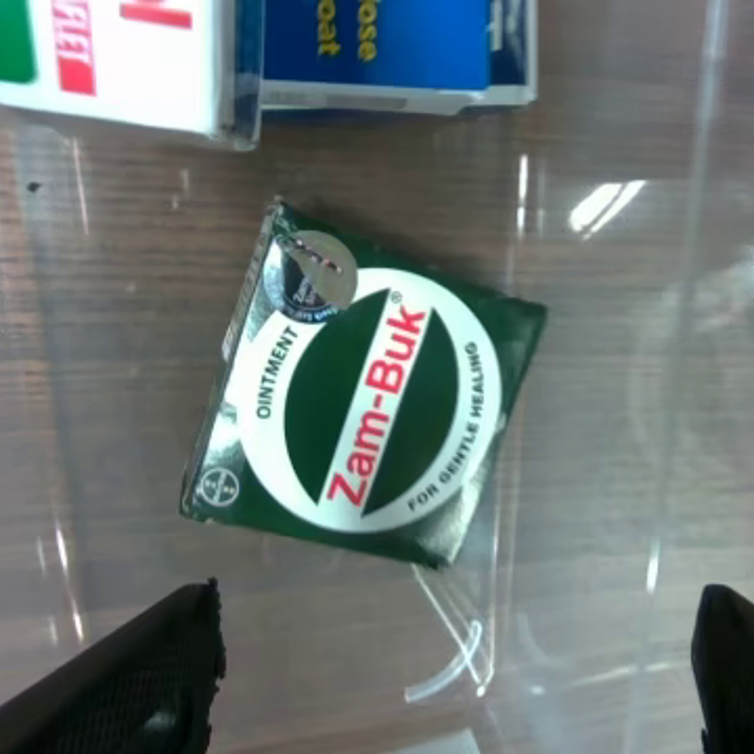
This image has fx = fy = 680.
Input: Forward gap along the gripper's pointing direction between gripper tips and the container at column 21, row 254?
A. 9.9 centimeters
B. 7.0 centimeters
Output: B. 7.0 centimeters
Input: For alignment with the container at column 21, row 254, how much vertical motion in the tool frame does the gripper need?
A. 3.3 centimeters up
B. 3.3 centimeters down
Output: A. 3.3 centimeters up
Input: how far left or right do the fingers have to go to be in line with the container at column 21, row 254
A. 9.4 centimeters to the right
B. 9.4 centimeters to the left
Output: B. 9.4 centimeters to the left
